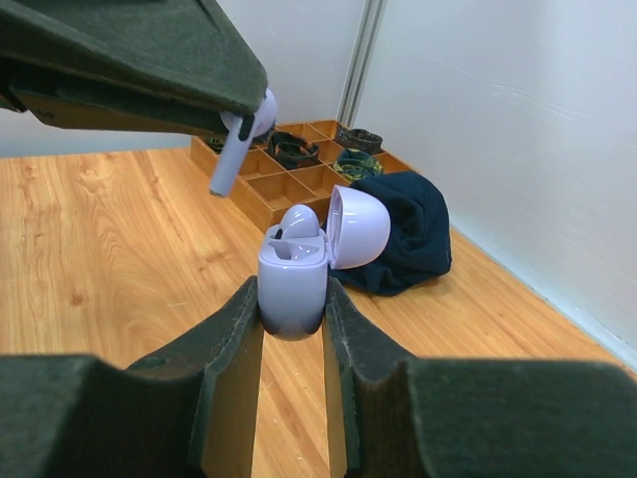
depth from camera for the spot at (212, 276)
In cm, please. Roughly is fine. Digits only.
50

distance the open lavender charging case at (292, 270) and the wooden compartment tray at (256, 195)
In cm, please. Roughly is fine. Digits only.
49

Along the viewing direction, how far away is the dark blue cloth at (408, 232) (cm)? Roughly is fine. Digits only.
53

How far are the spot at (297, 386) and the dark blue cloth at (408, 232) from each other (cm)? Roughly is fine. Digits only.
24

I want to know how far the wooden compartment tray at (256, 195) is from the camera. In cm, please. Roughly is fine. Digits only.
59

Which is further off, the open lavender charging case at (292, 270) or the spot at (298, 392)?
spot at (298, 392)

